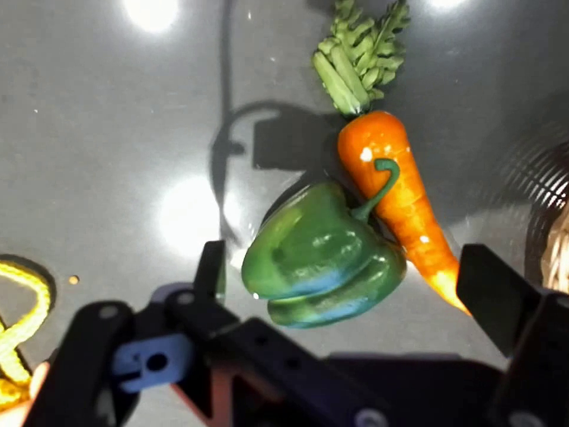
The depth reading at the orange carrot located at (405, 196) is 25.1 cm.
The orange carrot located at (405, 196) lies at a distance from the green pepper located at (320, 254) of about 6.4 cm.
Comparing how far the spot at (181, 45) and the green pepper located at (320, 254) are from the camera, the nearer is the green pepper located at (320, 254).
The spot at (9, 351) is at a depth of 30.6 cm.
